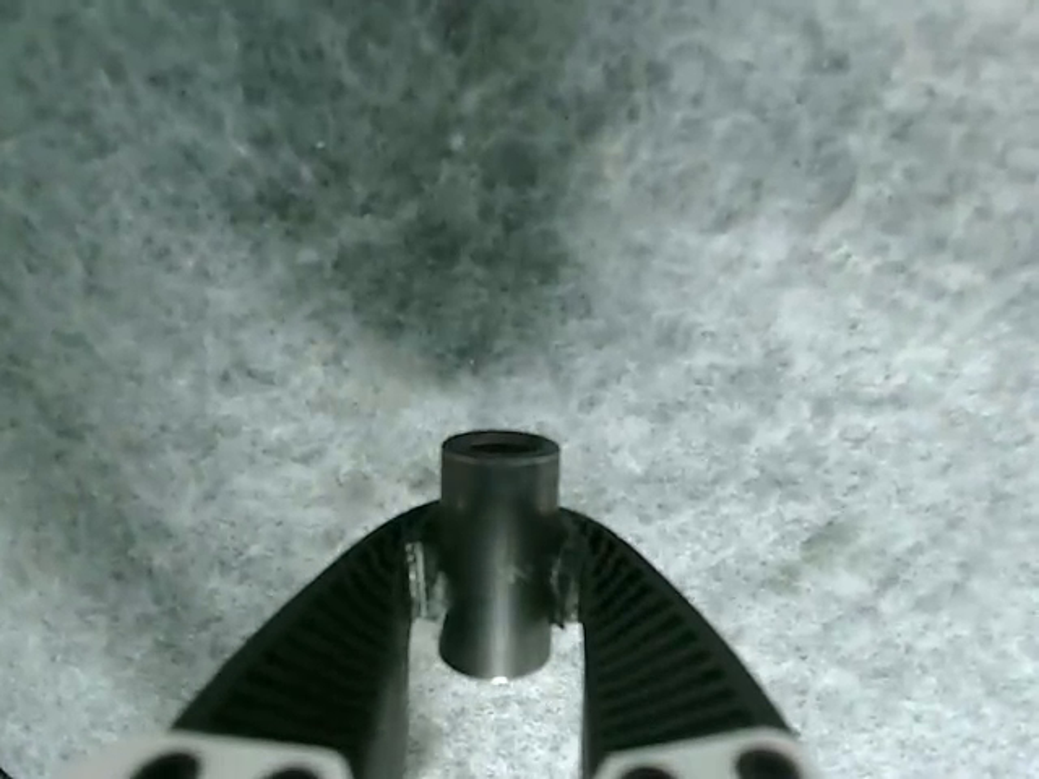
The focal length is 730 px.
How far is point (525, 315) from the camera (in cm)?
14.7
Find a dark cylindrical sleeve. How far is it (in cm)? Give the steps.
Pixel: (499, 542)
Opposite edges: (498, 432), (498, 677)
Span in the image = 677 - 432 = 245 px
Real span ≈ 3.7 cm
Depth = focal length × real span / span in the image = 730 × 3.7 / 245 = 11.0 cm
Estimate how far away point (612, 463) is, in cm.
16.0
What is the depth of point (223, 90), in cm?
13.3
